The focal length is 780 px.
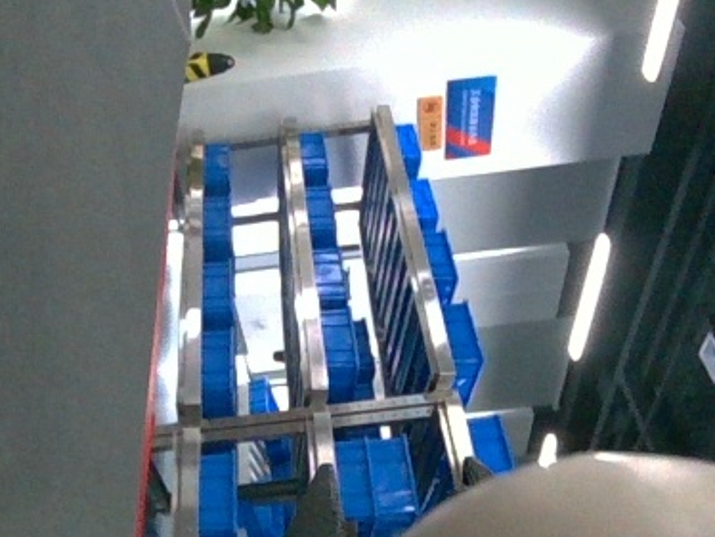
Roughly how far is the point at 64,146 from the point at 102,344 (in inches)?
6.48

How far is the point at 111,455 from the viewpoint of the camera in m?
0.611

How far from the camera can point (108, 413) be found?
0.616m

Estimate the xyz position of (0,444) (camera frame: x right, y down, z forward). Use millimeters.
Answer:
(-199, 99, 417)

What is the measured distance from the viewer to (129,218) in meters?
0.779

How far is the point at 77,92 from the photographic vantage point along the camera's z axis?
0.665 metres

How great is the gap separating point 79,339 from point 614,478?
556 millimetres

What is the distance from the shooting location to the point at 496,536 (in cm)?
7.4

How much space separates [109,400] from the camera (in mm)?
626

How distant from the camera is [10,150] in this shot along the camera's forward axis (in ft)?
1.630

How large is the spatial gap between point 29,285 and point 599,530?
48.7cm

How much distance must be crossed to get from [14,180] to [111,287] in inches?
7.89

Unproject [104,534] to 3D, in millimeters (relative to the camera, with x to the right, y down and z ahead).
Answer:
(-192, 203, 566)

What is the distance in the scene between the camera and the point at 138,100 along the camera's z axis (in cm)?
88.9

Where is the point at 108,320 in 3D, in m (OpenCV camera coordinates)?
(-0.217, 0.045, 0.662)

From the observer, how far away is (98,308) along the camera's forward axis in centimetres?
63.5
